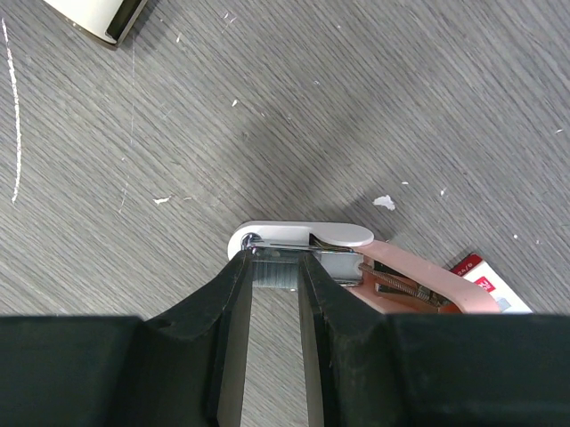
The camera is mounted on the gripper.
depth to the stapler at 307,237 - 16.2 cm.
the point at 118,52 observed depth - 14.8 cm.
distance between the stapler at 307,237 and the point at 489,204 - 8.8 cm.
depth reading for the point at 247,218 - 16.9 cm.
lens-to-point at 406,134 distance - 15.6 cm.
